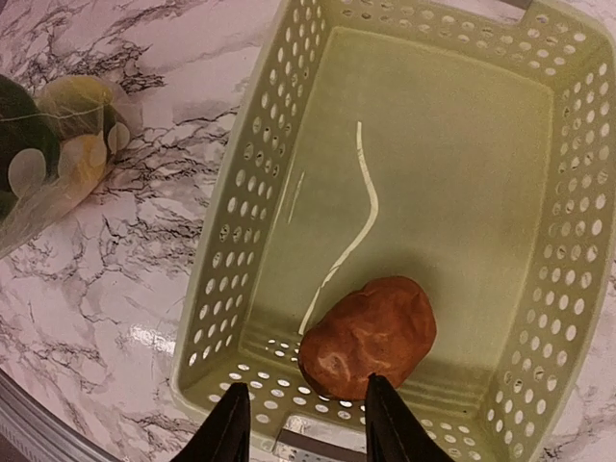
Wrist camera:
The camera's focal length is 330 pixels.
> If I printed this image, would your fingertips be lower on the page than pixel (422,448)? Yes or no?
No.
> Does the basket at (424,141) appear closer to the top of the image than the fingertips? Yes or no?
Yes.
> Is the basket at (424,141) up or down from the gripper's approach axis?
Up.
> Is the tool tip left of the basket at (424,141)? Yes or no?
Yes.
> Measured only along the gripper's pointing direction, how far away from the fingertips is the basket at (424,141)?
Approx. 0.161 m.
